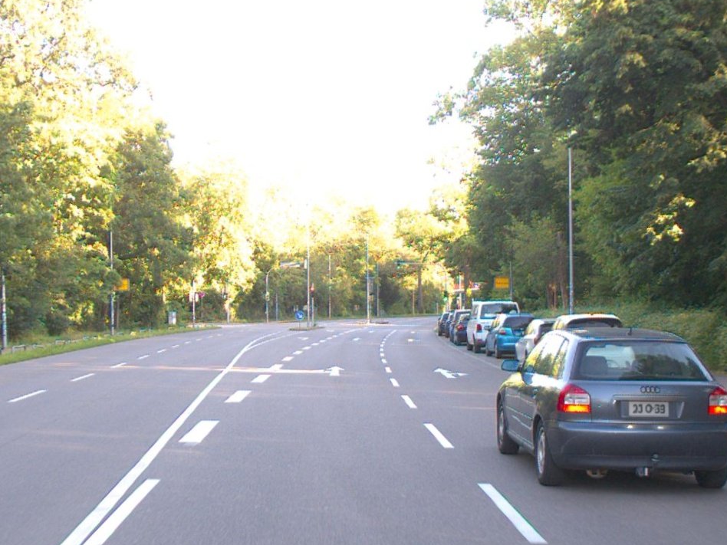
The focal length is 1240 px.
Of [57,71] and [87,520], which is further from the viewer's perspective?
[57,71]

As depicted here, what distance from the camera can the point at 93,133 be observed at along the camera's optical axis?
68047mm

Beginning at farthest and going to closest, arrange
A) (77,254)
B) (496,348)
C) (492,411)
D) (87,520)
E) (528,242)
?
(77,254) → (528,242) → (496,348) → (492,411) → (87,520)

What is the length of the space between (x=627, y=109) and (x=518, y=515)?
65.0ft

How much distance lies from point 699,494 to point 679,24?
59.4 ft

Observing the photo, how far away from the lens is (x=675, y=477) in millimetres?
10060

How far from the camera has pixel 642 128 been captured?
3109 cm

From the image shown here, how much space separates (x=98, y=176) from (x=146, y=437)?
195 feet

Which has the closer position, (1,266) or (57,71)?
(1,266)

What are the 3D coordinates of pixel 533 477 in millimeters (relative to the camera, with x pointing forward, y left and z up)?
(11632, -1597, -1838)

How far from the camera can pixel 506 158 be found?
72942mm

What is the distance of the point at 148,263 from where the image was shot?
79152 millimetres

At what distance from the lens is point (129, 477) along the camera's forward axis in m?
11.0

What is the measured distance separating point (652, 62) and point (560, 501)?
20074 mm

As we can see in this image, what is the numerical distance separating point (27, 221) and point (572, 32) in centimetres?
2316

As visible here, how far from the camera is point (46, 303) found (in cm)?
6350

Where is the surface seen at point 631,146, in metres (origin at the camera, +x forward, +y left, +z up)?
(30.52, -6.55, 2.94)

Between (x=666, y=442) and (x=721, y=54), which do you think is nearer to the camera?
(x=666, y=442)

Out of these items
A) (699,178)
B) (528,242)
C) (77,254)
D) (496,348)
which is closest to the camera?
(699,178)

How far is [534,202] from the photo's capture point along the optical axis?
73.0 meters

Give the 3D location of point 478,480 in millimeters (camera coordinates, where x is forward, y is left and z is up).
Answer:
(11428, -1060, -1833)

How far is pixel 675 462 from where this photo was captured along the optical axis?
10.1m

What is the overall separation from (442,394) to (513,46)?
139 feet
